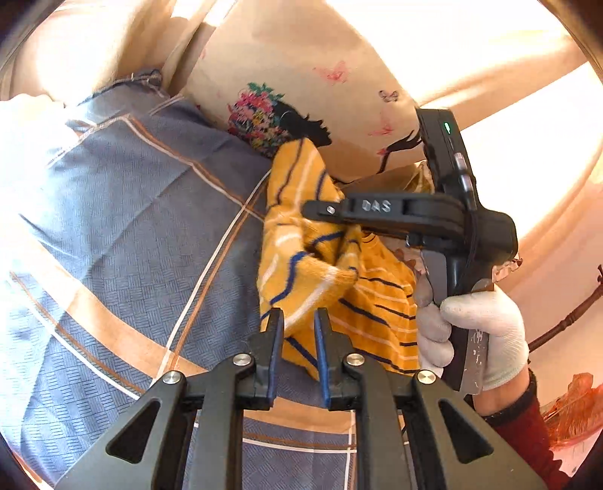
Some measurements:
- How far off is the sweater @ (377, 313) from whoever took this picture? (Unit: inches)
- Roughly 10.5 in.
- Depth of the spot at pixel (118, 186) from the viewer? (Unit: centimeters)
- Roughly 17.4 cm.
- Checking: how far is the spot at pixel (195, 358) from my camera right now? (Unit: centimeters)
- Roughly 15.1 cm.
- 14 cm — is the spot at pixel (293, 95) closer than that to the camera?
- No.
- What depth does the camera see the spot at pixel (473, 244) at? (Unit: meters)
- Roughly 0.108 m.
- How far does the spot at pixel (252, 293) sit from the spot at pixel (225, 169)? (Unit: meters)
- Roughly 0.177 m.
